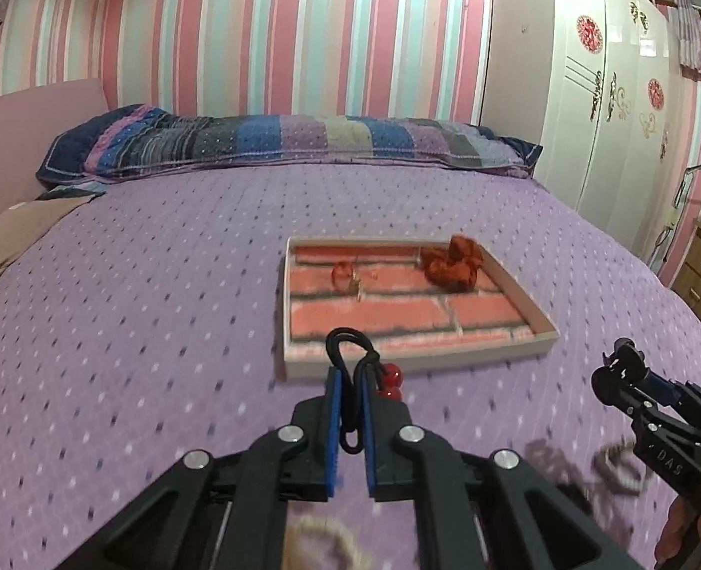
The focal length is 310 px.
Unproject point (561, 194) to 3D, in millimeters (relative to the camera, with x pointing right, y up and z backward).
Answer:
(1109, 486, -1288)

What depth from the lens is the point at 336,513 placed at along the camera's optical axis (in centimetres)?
18.2

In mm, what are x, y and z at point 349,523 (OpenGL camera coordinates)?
(-1, -175, -176)

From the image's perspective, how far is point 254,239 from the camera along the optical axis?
523 mm

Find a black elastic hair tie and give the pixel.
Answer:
(348, 346)

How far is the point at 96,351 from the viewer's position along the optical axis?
0.28 m

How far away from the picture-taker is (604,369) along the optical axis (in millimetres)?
165

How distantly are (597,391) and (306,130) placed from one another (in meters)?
1.12

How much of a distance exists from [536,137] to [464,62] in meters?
0.70

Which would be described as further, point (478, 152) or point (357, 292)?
point (478, 152)

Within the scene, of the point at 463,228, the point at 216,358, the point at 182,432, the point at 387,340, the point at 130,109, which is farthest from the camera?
the point at 130,109

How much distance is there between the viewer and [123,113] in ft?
3.47

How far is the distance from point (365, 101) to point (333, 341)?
1724 mm

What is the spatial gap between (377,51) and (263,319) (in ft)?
5.45

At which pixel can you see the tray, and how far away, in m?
(543, 316), 0.359 m

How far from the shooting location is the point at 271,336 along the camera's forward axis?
33.6 cm

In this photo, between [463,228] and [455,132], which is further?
[455,132]

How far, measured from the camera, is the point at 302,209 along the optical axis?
64.6 centimetres

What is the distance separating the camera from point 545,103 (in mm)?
1031

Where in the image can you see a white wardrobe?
(613, 91)

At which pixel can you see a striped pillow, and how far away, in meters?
[273, 139], 0.982 meters

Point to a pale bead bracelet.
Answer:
(323, 556)
